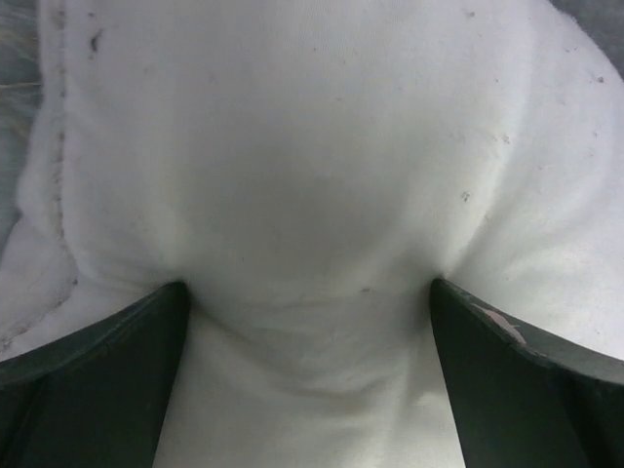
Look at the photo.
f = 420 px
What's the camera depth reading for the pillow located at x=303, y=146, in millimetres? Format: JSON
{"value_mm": 132}
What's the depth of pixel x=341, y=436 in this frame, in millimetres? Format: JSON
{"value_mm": 145}
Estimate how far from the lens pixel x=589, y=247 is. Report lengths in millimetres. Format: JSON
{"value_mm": 154}
